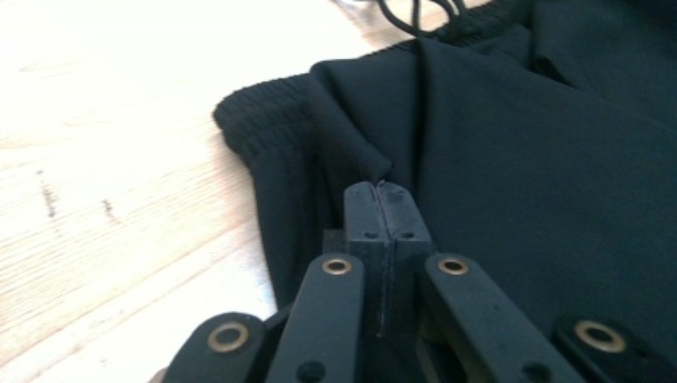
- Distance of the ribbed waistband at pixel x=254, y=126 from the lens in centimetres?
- Estimated at 17.8 centimetres.
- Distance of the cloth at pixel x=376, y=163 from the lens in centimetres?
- Around 11.9 centimetres.
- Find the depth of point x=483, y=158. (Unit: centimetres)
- The camera is 17.6 centimetres from point x=483, y=158.
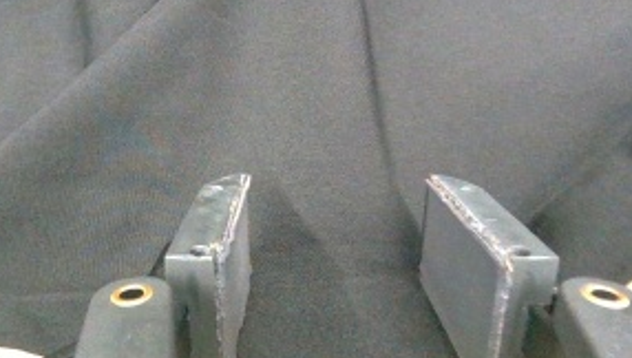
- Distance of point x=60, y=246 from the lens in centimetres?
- Estimated at 13.1 centimetres.
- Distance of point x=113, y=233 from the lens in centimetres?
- Around 13.3 centimetres.
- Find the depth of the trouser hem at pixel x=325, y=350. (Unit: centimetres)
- The camera is 10.5 centimetres from the trouser hem at pixel x=325, y=350.
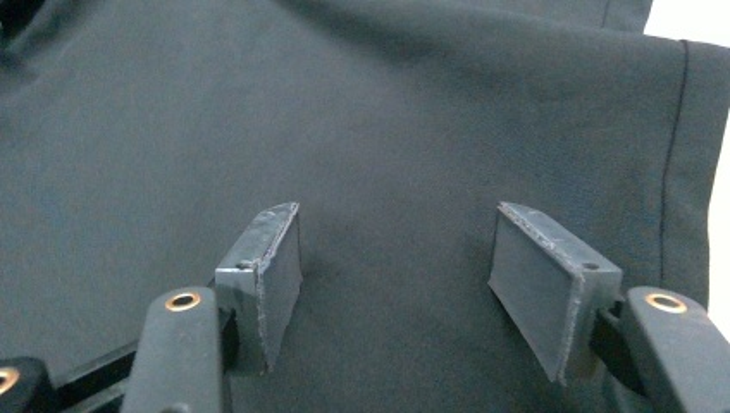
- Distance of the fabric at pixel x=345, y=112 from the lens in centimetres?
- Estimated at 17.3 centimetres.
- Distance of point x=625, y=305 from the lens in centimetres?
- Around 6.5 centimetres.
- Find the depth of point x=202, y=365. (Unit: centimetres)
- The camera is 5.3 centimetres from point x=202, y=365.
